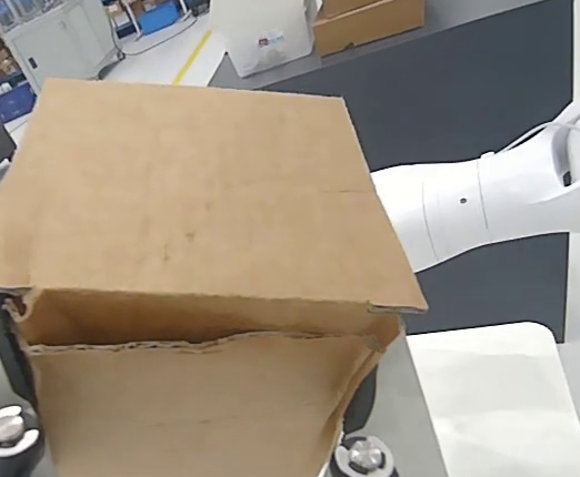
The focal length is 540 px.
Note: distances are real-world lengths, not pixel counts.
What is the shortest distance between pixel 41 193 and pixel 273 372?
0.06 m

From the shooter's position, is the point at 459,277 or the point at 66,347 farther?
the point at 459,277

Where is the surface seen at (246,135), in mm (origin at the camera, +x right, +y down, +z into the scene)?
(-11, -24, 130)

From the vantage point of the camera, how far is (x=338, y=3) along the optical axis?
1.17 m

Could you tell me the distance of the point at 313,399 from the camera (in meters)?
0.11

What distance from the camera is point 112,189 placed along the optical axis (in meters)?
0.11

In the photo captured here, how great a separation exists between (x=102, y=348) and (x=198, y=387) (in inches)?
0.88

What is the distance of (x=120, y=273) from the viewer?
0.294ft

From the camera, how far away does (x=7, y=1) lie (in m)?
5.47

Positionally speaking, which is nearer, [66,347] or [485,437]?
[66,347]

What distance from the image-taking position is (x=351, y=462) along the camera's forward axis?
3.44 inches

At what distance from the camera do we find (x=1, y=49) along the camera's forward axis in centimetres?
603.1

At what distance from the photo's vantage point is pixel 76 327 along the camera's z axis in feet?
0.30

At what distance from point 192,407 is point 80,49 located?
6.32 metres

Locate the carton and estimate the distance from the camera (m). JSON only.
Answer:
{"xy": [188, 256], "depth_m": 0.096}

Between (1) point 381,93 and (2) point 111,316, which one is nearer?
(2) point 111,316

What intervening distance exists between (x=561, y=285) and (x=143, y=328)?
1524 mm

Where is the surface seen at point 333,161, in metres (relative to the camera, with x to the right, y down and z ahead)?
(0.010, -0.017, 0.131)
